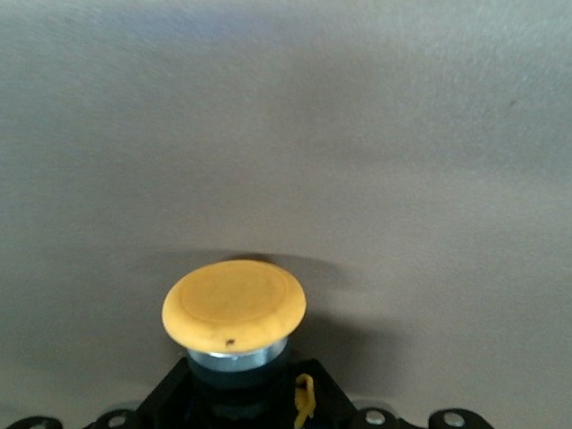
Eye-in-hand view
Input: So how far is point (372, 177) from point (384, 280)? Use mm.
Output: 34 mm
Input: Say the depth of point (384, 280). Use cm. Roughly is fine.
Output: 14 cm
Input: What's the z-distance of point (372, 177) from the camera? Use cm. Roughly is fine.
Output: 13 cm
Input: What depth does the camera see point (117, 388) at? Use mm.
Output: 165 mm
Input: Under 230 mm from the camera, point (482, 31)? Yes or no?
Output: Yes
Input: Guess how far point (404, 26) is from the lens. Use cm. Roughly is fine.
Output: 11 cm
